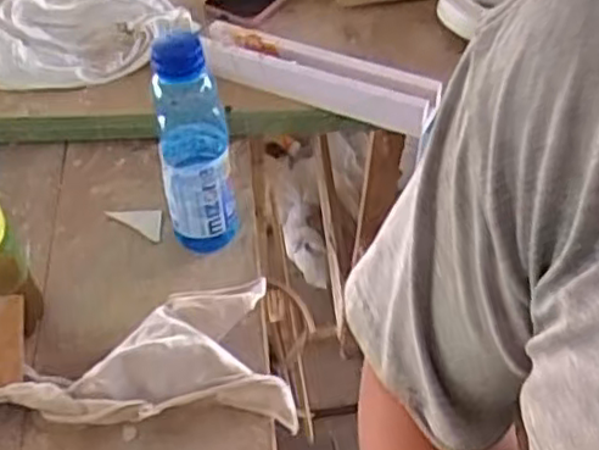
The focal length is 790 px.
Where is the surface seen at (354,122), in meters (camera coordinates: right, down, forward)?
(0.060, -0.111, 0.860)

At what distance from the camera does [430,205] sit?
308 millimetres

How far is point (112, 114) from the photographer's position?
2.748 ft

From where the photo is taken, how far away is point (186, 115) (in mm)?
661

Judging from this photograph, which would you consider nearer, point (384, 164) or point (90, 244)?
point (90, 244)

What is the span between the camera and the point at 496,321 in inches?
11.52

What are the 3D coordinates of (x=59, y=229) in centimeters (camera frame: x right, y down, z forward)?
(-23.0, 0.5, 75.9)

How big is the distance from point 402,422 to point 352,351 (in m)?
1.211

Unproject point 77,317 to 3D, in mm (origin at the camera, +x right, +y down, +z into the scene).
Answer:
(-195, 82, 693)

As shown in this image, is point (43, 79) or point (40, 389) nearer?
point (40, 389)

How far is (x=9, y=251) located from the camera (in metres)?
0.616

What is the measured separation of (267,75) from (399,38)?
0.199 metres

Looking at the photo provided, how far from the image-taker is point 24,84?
2.839ft

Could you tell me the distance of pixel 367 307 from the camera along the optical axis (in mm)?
396

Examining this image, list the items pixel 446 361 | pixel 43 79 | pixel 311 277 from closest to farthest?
pixel 446 361, pixel 43 79, pixel 311 277

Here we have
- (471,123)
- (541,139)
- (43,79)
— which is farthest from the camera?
(43,79)

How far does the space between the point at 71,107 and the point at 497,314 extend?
26.02 inches

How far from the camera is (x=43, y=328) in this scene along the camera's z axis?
0.676m

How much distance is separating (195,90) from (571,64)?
442 millimetres

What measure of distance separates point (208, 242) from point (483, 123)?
0.509 metres

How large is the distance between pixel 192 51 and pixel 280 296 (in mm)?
600

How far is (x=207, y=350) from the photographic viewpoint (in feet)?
2.002

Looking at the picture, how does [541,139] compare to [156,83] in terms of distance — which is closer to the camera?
[541,139]
